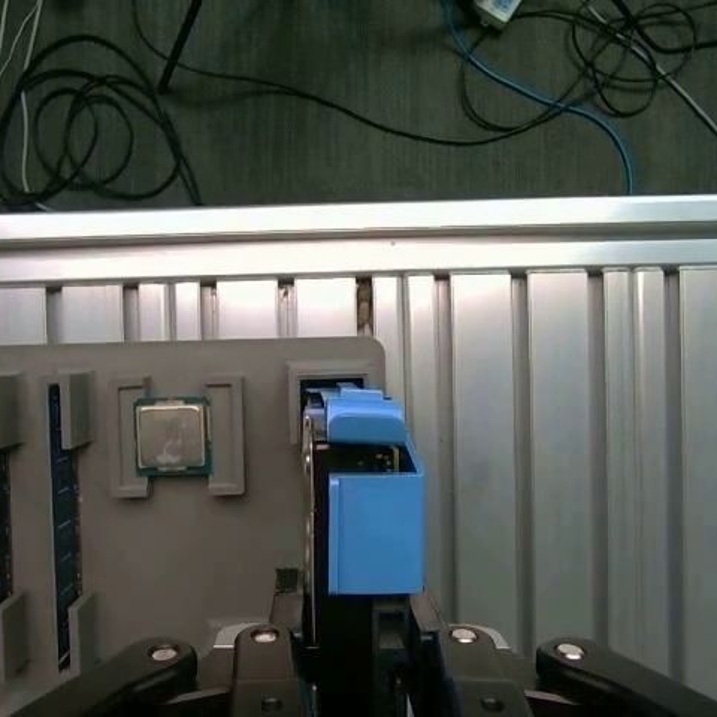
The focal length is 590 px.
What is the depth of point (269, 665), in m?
0.098
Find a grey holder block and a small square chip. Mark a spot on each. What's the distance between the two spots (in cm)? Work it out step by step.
Grey holder block: at (223, 389), depth ≈ 28.8 cm
Small square chip: at (174, 447), depth ≈ 28.4 cm
Difference in the image plane ≈ 3.6 cm
Depth difference = 28.8 - 28.4 = 0.4 cm
Distance = √(difference in the image plane² + depth difference²) = √(3.6² + 0.4²) = 3.6 cm
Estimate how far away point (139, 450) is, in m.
0.285
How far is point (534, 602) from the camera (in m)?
0.308
